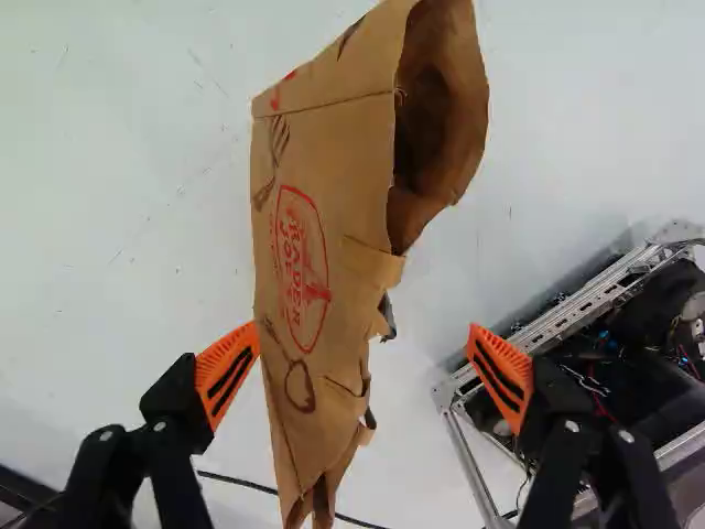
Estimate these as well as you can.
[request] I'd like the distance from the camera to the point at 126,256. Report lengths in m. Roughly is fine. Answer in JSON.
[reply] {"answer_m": 0.42}
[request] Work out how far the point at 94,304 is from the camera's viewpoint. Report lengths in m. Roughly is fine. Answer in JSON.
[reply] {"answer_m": 0.45}
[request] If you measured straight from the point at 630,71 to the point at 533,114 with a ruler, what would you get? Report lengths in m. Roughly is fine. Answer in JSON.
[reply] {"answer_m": 0.17}
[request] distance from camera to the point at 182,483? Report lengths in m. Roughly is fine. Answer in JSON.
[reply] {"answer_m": 0.09}
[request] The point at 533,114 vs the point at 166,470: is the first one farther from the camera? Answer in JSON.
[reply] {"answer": true}
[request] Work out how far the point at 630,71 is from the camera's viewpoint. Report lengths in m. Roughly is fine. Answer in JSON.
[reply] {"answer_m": 0.39}
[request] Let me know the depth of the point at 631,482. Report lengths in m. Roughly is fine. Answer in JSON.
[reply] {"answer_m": 0.08}
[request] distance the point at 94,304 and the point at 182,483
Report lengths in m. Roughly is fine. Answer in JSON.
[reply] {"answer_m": 0.55}
